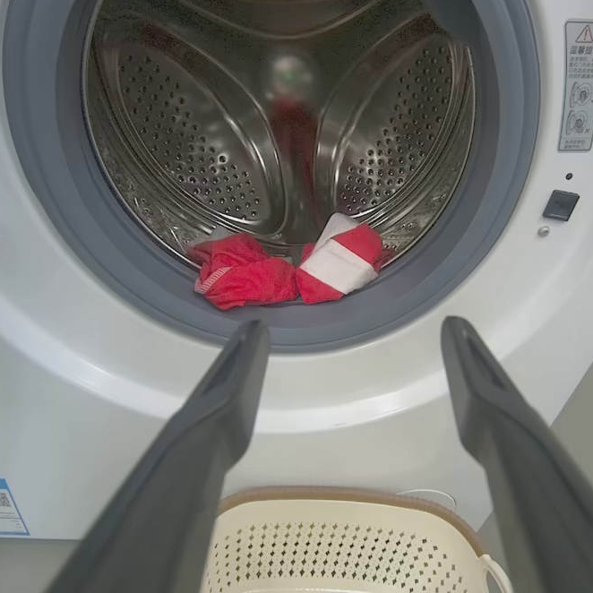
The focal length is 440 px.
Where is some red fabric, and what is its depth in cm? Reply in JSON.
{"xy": [243, 278], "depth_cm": 37.9}
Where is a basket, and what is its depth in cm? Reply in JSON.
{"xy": [303, 537], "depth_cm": 47.7}
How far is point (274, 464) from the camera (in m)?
0.43
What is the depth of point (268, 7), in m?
0.53
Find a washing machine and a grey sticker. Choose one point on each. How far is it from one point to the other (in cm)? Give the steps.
Washing machine: at (68, 107), depth ≈ 27.2 cm
Grey sticker: at (581, 30), depth ≈ 26.4 cm
Difference across the image ≈ 32.8 cm
Depth difference = 27.2 - 26.4 = 0.8 cm
Total distance = √(difference across the image² + depth difference²) = √(32.8² + 0.8²) = 32.8 cm
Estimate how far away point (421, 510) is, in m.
0.46
